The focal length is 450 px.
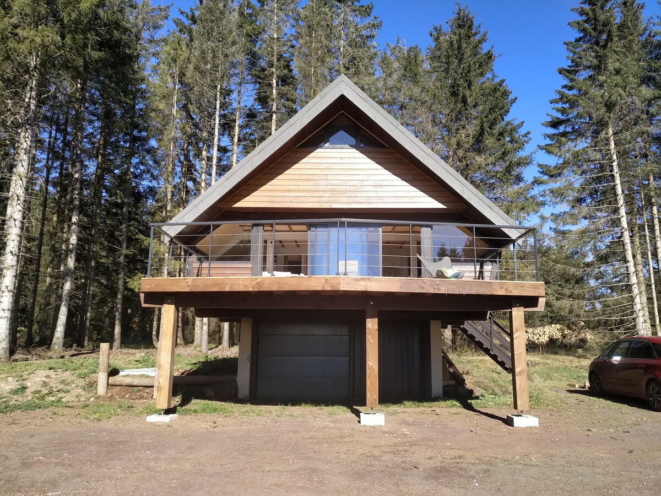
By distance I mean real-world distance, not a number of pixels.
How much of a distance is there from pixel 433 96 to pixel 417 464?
75.4ft

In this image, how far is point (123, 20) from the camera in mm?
23047

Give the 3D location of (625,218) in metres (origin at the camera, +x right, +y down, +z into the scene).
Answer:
(14.75, -1.47, 22.31)

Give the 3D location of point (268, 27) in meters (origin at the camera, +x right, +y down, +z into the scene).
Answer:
(-3.61, -12.82, 25.98)

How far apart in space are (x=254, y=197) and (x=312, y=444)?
7.19 meters

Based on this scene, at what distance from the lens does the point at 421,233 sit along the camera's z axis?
1214 cm

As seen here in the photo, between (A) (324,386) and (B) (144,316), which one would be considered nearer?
(A) (324,386)

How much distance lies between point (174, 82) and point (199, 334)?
14258 millimetres

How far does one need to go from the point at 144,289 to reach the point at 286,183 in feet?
16.1

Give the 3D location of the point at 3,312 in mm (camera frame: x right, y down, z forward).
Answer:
(-11016, 2177, 15008)

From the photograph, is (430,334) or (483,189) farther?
(483,189)

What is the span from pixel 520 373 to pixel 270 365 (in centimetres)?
665

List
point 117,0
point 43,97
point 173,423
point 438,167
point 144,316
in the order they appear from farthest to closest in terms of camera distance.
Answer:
point 144,316
point 117,0
point 43,97
point 438,167
point 173,423

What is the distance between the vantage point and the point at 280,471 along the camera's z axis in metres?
5.67

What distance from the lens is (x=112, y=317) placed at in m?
33.2

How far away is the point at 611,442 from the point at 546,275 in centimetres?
2025

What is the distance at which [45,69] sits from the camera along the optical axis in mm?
16828

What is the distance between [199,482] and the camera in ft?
17.1

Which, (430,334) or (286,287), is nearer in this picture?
(286,287)

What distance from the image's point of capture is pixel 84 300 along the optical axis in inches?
983

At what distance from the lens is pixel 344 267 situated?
1155 cm

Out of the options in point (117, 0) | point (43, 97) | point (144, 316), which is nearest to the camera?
point (43, 97)

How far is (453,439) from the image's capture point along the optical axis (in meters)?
7.76
